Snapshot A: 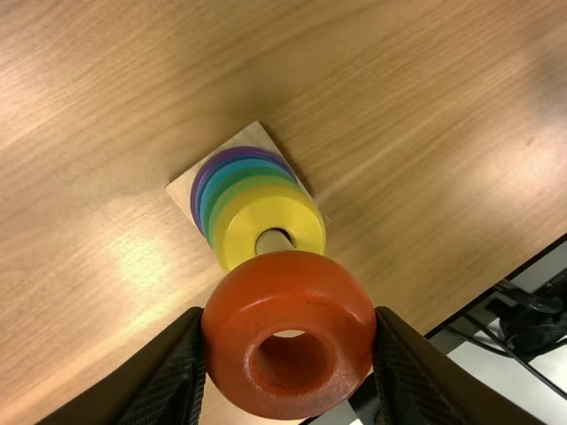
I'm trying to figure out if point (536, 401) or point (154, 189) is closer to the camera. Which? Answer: point (154, 189)
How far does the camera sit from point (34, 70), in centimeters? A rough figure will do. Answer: around 23 cm
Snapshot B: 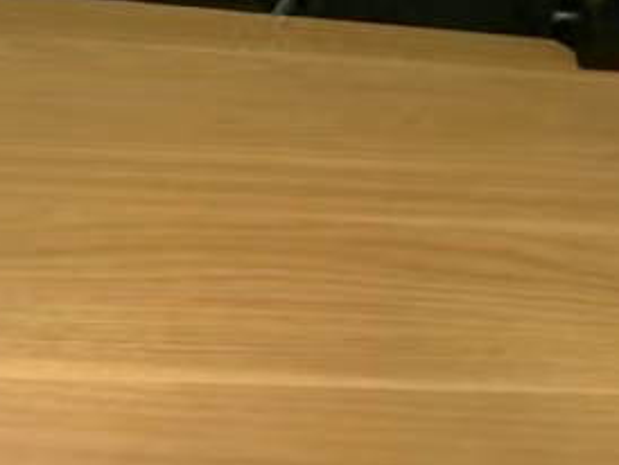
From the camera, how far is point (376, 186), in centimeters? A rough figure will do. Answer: around 44 cm
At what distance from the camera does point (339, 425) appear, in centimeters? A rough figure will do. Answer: around 31 cm
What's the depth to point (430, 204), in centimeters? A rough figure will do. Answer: around 43 cm
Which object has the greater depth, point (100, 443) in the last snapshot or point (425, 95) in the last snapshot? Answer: point (425, 95) in the last snapshot
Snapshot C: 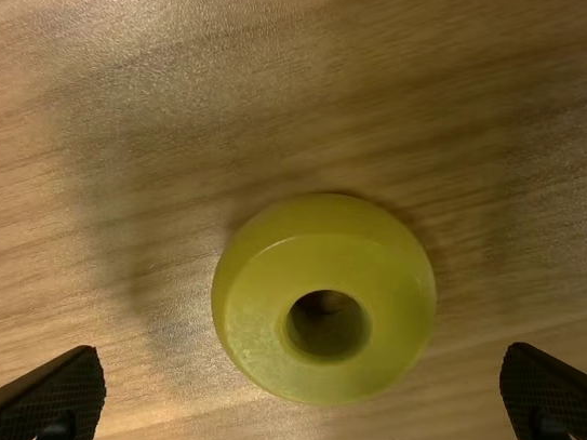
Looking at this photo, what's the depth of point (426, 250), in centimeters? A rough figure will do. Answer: around 10 cm
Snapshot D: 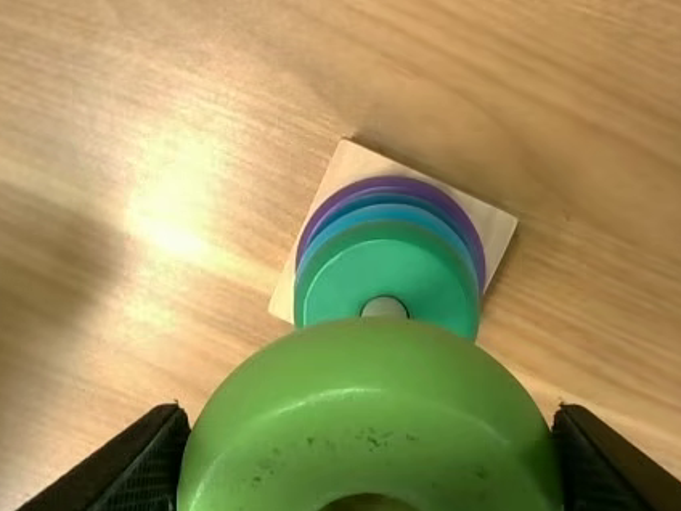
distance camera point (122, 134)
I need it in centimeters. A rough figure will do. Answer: around 29 cm
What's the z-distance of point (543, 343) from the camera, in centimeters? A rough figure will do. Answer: around 29 cm
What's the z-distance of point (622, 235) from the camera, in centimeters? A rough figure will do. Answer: around 28 cm
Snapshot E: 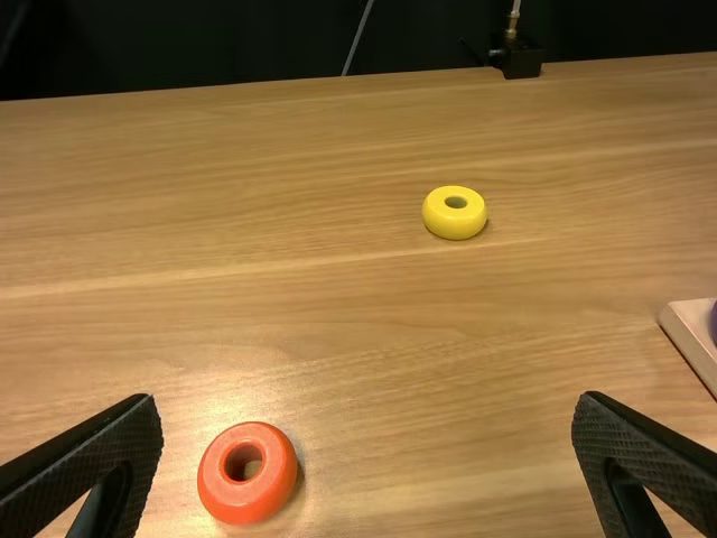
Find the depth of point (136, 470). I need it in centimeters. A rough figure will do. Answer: around 7 cm
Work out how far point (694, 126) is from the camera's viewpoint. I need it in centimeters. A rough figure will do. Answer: around 45 cm
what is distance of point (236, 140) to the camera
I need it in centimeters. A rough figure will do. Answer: around 45 cm
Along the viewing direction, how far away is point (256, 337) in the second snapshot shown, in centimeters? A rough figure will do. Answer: around 34 cm
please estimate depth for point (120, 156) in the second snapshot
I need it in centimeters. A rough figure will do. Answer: around 43 cm
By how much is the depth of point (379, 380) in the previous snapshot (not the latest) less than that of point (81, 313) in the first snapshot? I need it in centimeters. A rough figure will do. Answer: 19 cm
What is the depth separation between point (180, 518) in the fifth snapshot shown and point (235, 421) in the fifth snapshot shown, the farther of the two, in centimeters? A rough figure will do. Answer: around 3 cm
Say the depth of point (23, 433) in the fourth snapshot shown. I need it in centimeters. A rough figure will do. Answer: around 33 cm
